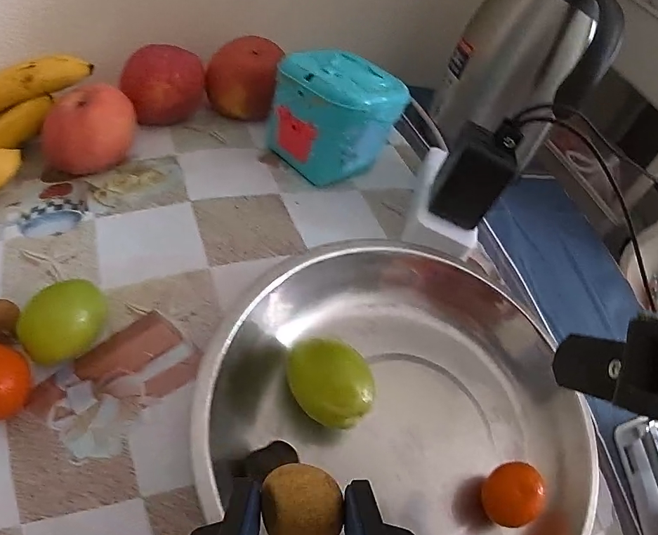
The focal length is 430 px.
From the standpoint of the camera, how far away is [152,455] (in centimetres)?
17.8

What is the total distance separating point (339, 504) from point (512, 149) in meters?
0.239

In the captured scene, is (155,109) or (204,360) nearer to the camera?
(204,360)

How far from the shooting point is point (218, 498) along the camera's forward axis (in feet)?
0.481

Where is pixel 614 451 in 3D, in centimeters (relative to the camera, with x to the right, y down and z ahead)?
(22.3, 12.2, 25.5)

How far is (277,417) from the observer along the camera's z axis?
0.206 m

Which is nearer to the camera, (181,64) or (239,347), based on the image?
(239,347)

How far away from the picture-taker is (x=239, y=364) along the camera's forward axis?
0.199 m

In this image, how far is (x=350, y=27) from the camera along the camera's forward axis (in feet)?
1.414

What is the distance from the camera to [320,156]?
310 mm

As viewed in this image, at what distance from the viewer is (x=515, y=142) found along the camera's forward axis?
0.251 m

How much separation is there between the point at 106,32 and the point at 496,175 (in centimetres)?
35.4

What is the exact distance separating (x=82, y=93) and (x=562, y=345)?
32.4cm

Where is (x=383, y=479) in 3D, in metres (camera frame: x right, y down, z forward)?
(0.030, 0.107, 0.201)

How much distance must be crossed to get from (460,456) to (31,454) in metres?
0.233

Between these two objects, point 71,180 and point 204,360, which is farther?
point 71,180

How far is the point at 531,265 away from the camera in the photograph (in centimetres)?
35.0

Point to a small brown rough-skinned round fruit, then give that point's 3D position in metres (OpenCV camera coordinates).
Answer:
[302, 507], at (-0.006, 0.061, 0.098)
